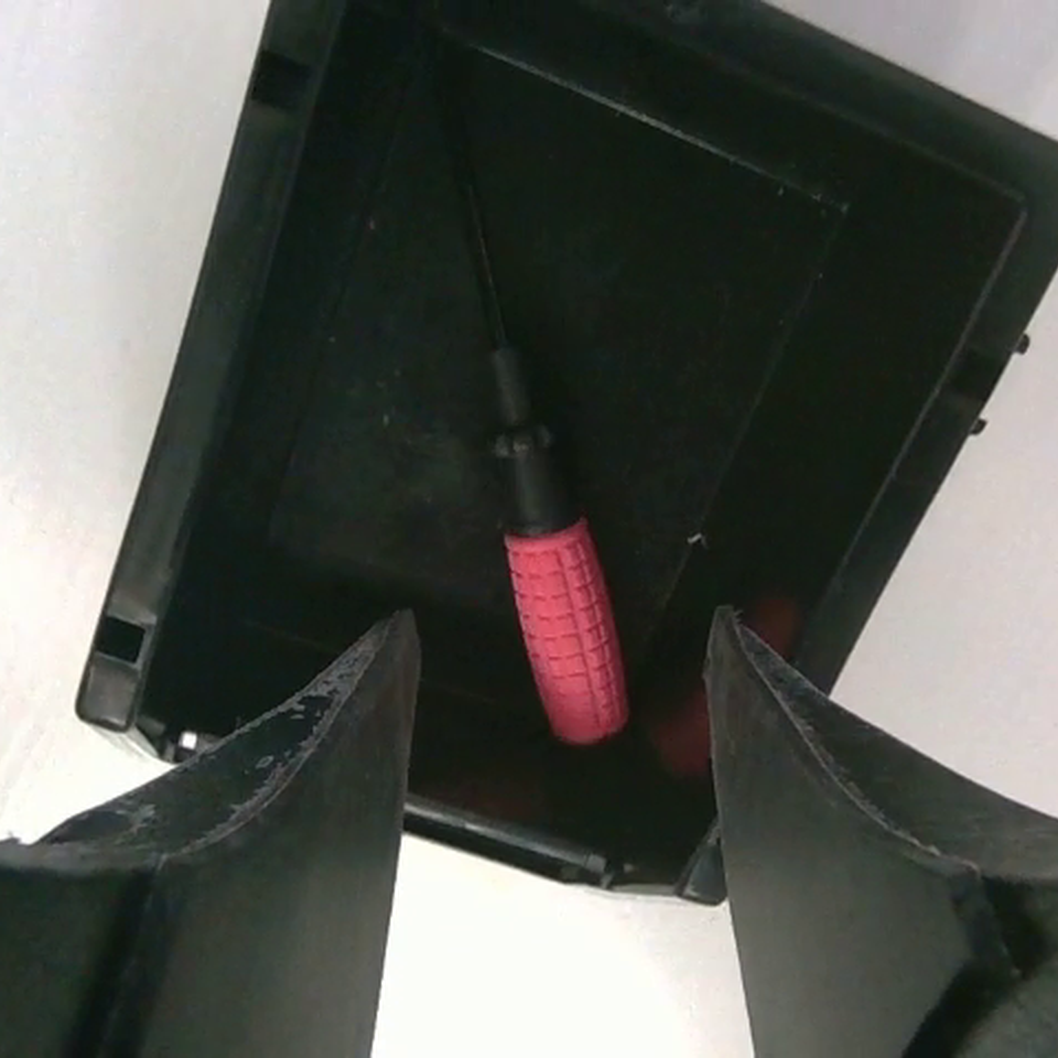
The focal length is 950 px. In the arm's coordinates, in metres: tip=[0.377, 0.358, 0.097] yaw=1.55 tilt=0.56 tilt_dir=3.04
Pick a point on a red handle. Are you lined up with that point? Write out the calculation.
Red handle: at (565, 629)
Spot straight below the gripper: (552, 513)
Gap right in the image ≈ 0.003 m
Gap up in the image ≈ -0.026 m
Image right, in the arm's axes = (cos(yaw), sin(yaw)) = (cos(1.55), sin(1.55)) = (0.021, 1.000)
Image up, in the arm's axes = (-sin(yaw), cos(yaw)) = (-1.000, 0.021)
Move = gap right × image right + gap up × image up = 0.003 × (0.021, 1.000) + (-0.026) × (-1.000, 0.021) = (0.026, 0.002) m
Goal = tip + move = (0.377, 0.358) + (0.026, 0.002) = (0.403, 0.360) m
Distance to move = √(0.026² + 0.002²) = 0.026 m
Lined up (within 0.02 m)? 0.026 ≥ 0.02, so no
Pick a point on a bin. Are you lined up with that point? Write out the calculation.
Bin: at (250, 353)
Spot straight below the gripper: (552, 513)
Gap right in the image ≈ -0.048 m
Gap up in the image ≈ 0.043 m
Image right, in the arm's axes = (cos(yaw), sin(yaw)) = (cos(1.55), sin(1.55)) = (0.021, 1.000)
Image up, in the arm's axes = (-sin(yaw), cos(yaw)) = (-1.000, 0.021)
Move = gap right × image right + gap up × image up = -0.048 × (0.021, 1.000) + 0.043 × (-1.000, 0.021) = (-0.044, -0.047) m
Goal = tip + move = (0.377, 0.358) + (-0.044, -0.047) = (0.333, 0.311) m
Distance to move = √((-0.044)² + (-0.047)²) = 0.064 m
Lined up (within 0.02 m)? 0.064 ≥ 0.02, so no
